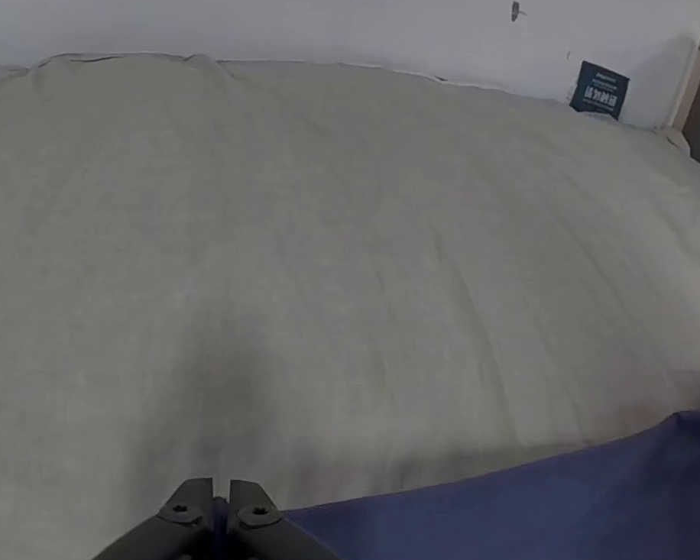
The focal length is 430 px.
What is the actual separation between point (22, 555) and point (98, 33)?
36.14 inches

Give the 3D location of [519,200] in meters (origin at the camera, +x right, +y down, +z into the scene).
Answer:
(0.193, -0.087, 0.470)

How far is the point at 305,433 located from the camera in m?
0.221

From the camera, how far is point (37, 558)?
13.5 cm

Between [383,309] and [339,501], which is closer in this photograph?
[339,501]

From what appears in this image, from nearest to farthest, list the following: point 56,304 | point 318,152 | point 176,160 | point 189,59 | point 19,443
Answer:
point 19,443 → point 56,304 → point 176,160 → point 318,152 → point 189,59

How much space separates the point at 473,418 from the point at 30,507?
0.248 metres

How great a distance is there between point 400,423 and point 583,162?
58.7 cm

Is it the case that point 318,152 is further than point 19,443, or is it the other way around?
point 318,152

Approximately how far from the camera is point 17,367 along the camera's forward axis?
199 millimetres

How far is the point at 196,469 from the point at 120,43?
2.859 ft

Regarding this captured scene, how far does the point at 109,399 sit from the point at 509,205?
1.373 feet

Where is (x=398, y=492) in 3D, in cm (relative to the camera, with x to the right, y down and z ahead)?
(2.8, 10.0, 19.5)

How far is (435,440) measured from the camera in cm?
23.6

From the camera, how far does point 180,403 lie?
0.215 metres

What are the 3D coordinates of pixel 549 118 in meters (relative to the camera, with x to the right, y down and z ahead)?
(0.413, -0.313, 0.793)

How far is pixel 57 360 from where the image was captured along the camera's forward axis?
8.34 inches

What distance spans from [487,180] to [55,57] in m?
0.794

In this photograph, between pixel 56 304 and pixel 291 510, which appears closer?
pixel 291 510

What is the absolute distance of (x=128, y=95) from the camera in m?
0.515

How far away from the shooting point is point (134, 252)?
289 millimetres

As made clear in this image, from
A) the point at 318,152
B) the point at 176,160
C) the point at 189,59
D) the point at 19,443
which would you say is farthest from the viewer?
the point at 189,59

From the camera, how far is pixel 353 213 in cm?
38.0
